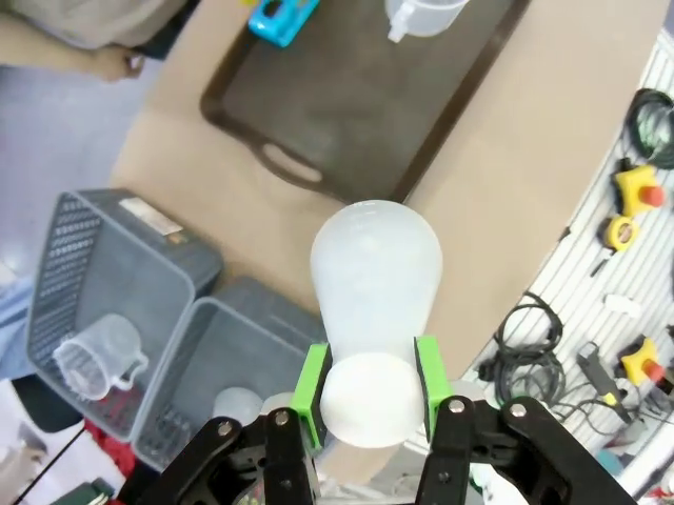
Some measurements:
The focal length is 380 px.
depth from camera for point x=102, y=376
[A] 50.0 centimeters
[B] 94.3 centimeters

A

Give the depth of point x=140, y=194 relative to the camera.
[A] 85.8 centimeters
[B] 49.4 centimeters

B

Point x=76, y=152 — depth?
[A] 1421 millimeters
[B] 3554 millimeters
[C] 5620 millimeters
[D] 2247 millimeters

A

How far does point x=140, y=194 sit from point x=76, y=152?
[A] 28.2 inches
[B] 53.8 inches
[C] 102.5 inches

B

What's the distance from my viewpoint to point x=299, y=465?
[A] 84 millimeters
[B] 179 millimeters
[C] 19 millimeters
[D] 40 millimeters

A

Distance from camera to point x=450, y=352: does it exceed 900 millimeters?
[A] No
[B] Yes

A

